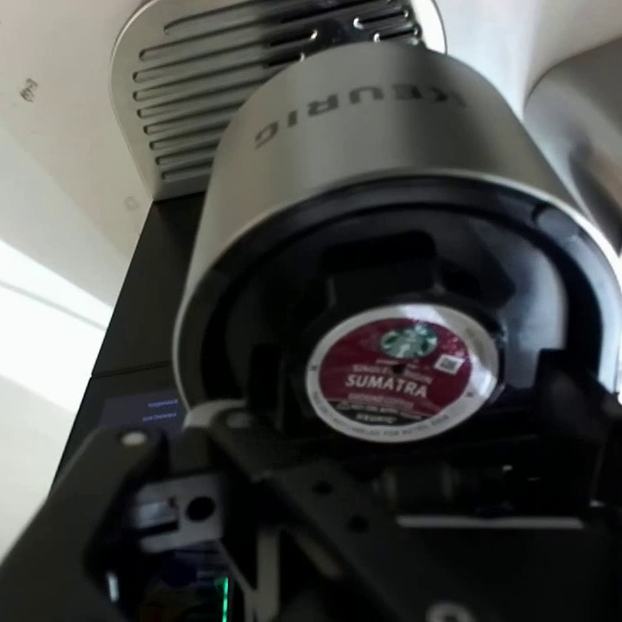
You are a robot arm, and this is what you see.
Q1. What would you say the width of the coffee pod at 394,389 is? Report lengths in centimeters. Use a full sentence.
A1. The width of the coffee pod at 394,389 is 5.1 cm.

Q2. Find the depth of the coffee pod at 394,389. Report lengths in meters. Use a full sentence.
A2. The distance between the lens and the coffee pod at 394,389 is 0.173 m.

